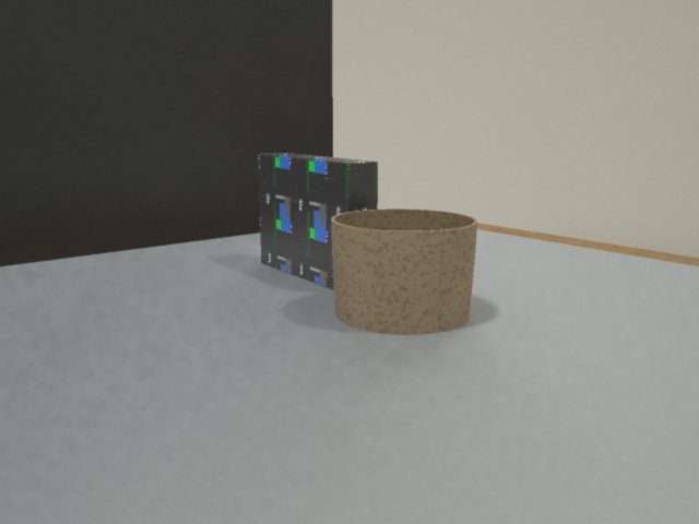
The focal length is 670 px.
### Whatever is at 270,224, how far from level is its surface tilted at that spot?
around 90°

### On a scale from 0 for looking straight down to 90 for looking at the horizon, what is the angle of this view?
around 77°

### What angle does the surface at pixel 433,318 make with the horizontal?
around 87°

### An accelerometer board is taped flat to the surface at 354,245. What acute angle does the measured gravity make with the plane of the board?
around 1°

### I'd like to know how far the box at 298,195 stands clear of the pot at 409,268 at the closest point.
around 10 mm

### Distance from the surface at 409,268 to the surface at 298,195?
around 182 mm

